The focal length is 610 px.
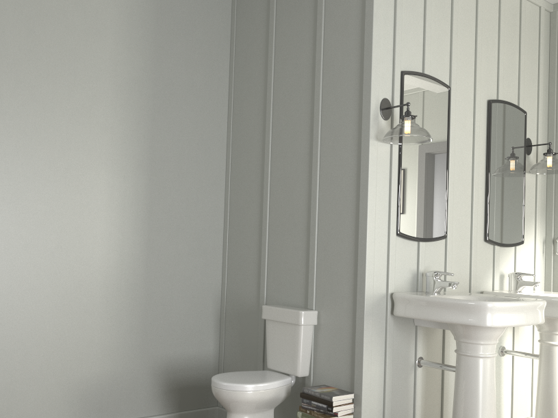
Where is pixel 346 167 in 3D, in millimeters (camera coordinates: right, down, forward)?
(339, -209, 3091)

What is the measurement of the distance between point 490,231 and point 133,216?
2.08 metres

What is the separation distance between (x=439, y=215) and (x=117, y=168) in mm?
1790

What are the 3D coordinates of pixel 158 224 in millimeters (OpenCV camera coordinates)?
(-711, 89, 3528)

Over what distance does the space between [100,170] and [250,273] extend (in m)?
1.06

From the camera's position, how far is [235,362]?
366cm

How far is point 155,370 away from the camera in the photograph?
11.4ft

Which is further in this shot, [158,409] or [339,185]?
[158,409]

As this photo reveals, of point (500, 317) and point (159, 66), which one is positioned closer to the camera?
point (500, 317)

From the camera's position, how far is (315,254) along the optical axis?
10.5ft

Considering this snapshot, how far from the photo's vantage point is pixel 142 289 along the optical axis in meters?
3.44

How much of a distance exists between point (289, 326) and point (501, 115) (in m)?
1.83

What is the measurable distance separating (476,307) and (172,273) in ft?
5.71

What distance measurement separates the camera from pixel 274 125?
3.54m

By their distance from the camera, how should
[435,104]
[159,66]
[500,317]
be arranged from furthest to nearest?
[159,66] > [435,104] > [500,317]

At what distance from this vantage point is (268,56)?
11.9 feet

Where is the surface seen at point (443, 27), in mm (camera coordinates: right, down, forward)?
(891, -986, 3419)

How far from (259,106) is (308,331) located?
1.39 metres

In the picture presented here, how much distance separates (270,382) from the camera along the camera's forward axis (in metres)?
2.97

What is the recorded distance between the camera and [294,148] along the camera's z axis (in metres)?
3.40

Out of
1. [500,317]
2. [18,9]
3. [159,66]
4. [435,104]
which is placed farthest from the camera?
[159,66]

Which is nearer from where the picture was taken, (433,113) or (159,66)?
(433,113)
